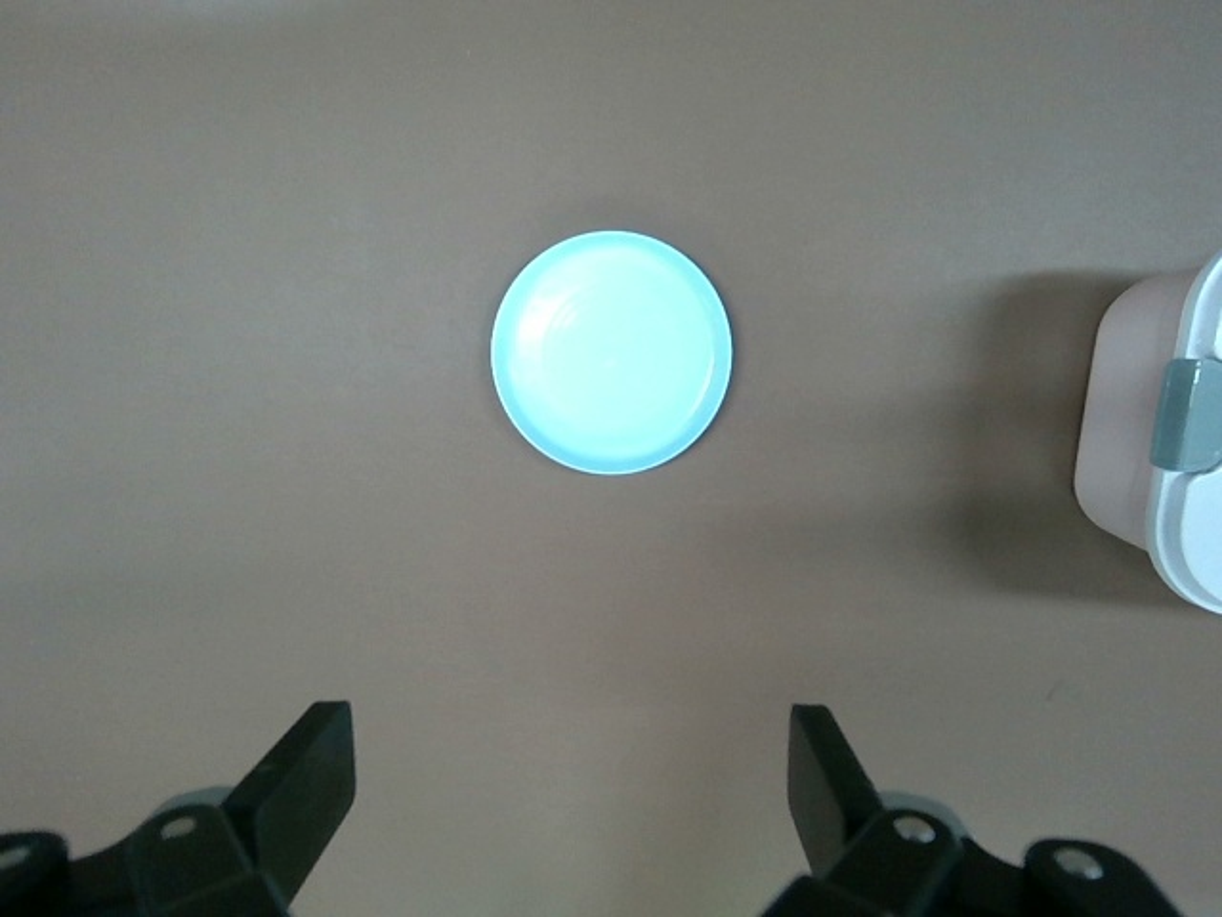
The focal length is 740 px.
* **the blue plate est. width:** 18.5 cm.
* **camera-nearest of the blue plate and the box:** The box.
* **Distance (the box at (1163, 447), the blue plate at (611, 354)):** 36.5 cm.
